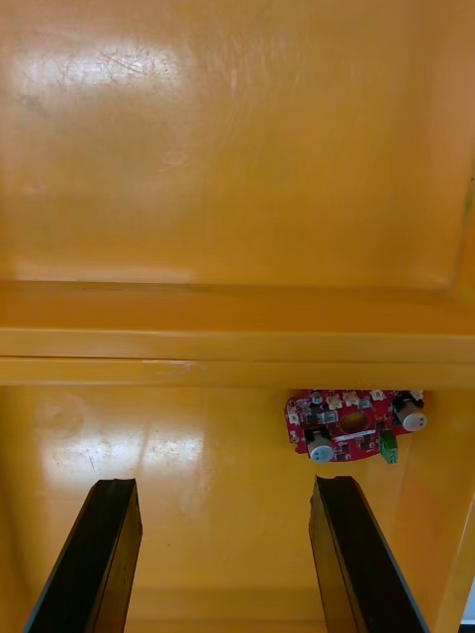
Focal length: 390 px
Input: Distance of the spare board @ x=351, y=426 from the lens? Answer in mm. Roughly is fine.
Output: around 270 mm
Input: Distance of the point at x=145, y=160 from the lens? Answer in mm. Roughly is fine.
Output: around 218 mm
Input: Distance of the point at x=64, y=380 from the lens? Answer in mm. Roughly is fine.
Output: around 192 mm
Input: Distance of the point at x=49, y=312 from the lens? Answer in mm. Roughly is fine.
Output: around 203 mm
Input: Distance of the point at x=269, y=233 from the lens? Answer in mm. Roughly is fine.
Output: around 232 mm
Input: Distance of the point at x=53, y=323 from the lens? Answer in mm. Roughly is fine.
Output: around 189 mm
